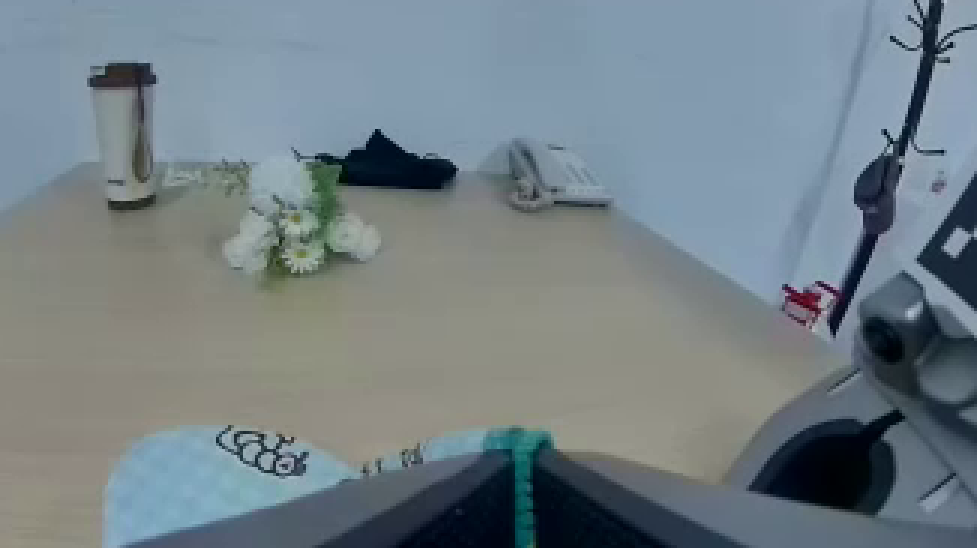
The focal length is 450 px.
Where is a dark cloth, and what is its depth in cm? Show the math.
Pixel: (391, 163)
Opposite edges: (334, 156), (453, 162)
Span in the image = √((453 − 334)² + (162 − 156)²) = 119 px
Real span ≈ 23.0 cm
Distance from the camera = focal length × real span ÷ span in the image = 450 × 23.0 ÷ 119 = 87.0 cm
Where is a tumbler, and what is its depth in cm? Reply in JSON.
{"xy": [121, 133], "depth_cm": 44.2}
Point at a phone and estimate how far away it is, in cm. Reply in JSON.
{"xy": [552, 175], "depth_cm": 83.7}
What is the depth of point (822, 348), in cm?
47.0
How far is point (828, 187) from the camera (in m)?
1.512
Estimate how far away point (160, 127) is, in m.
0.676
